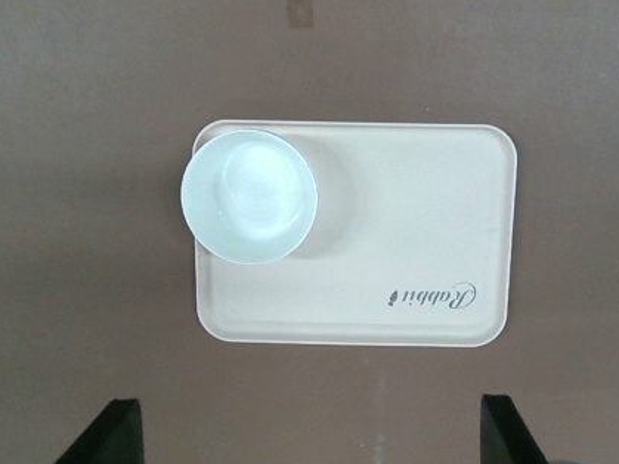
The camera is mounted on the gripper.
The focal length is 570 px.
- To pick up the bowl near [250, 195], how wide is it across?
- 12.0 centimetres
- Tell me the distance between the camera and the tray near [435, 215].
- 56.1 centimetres
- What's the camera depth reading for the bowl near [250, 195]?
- 54.1 centimetres
